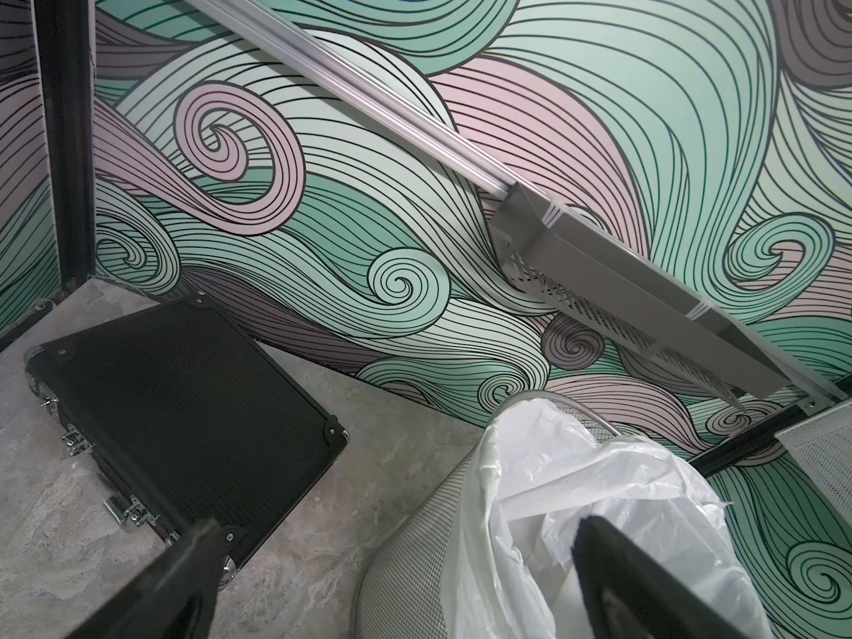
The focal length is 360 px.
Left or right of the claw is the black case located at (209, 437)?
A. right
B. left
B

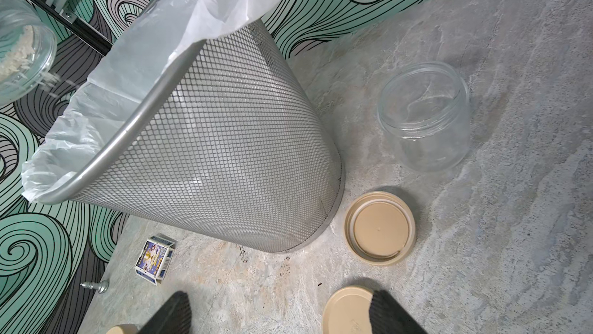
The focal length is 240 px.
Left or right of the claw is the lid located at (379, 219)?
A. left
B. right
B

